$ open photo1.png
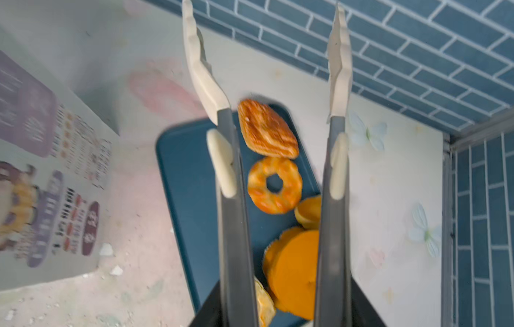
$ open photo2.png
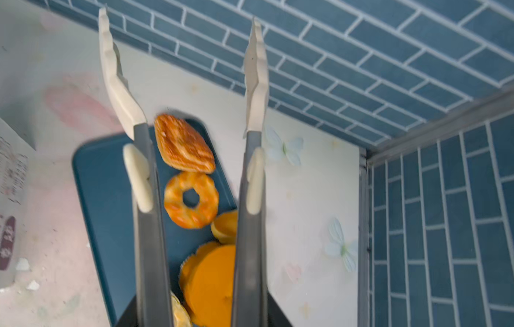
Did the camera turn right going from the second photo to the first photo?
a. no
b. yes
a. no

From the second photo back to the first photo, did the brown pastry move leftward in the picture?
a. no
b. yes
a. no

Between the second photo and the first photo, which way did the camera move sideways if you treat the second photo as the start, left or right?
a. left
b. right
a. left

